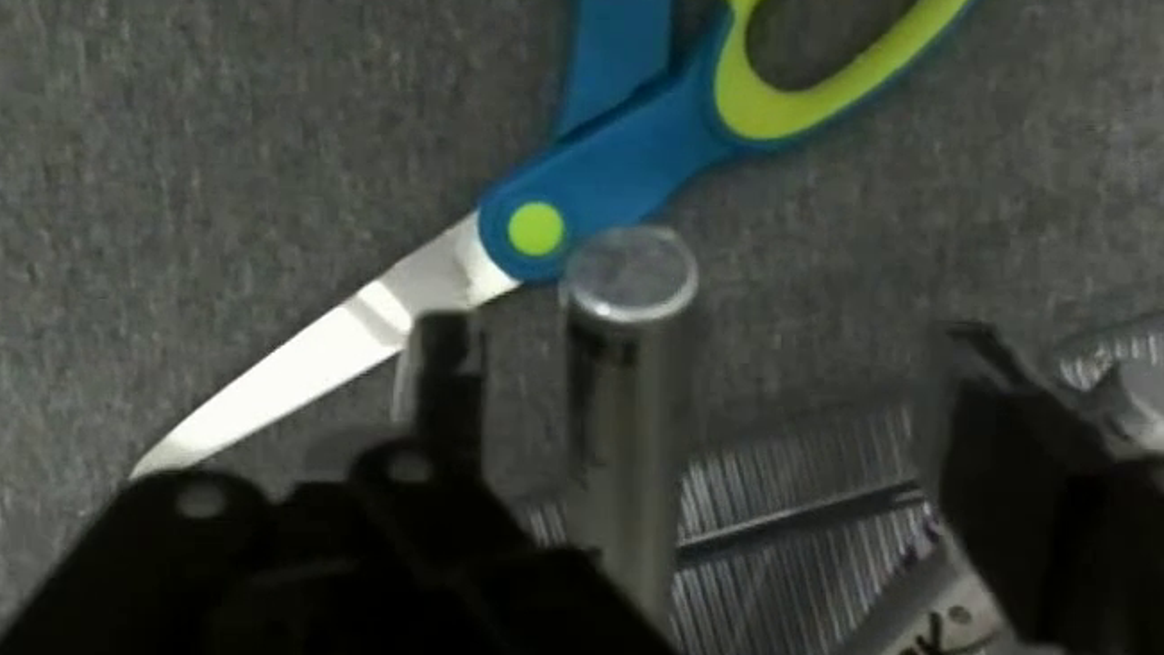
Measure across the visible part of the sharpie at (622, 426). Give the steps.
True span: about 1.4 cm
Endpoints: (568, 422), (684, 431)
Span in the image = sqrt((684 - 568)^2 + (431 - 422)^2) = 116 px
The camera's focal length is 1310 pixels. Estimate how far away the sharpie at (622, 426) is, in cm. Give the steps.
Distance = focal length * true span / span in the image = 1310 * 1.4 / 116 = 15.8 cm
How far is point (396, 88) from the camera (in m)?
0.244
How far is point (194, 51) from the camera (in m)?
0.241
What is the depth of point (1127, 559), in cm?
10.7
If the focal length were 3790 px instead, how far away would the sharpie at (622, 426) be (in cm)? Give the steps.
Distance = focal length * true span / span in the image = 3790 * 1.4 / 116 = 45.7 cm
